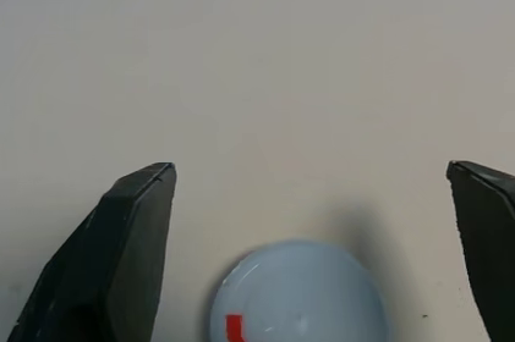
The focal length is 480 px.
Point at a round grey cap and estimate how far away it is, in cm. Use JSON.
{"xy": [300, 309], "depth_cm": 16.0}
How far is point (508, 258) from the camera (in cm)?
9.6
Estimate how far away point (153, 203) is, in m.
0.110
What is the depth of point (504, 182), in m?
0.105
